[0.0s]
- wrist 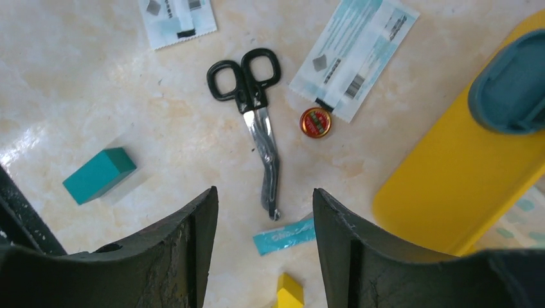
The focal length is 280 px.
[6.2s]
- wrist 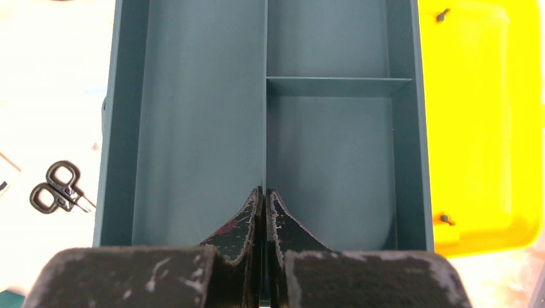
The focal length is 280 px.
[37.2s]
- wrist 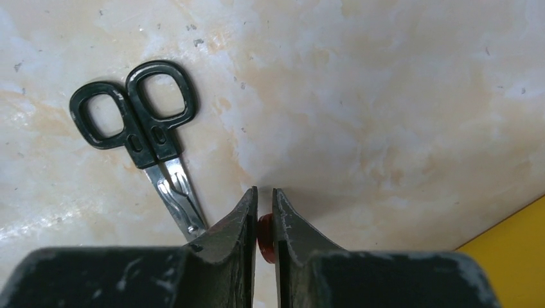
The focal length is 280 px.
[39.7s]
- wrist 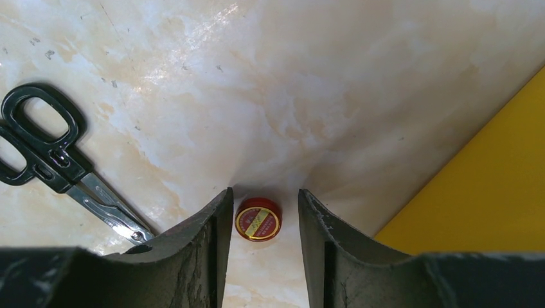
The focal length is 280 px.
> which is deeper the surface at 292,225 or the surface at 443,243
surface at 292,225
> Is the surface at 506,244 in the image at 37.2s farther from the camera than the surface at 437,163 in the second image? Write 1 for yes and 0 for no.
0
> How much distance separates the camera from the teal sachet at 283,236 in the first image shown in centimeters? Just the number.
24.6
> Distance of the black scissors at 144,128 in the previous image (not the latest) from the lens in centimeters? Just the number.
13.8
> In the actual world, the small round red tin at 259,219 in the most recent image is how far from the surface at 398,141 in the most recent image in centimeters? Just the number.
8.1
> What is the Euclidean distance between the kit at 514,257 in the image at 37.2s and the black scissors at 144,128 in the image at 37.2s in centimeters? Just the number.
20.0
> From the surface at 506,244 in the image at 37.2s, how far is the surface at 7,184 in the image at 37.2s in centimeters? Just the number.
27.8
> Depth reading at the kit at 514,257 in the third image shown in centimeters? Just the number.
14.2
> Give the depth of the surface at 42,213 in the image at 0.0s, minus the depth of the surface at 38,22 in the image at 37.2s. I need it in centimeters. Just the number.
14.2
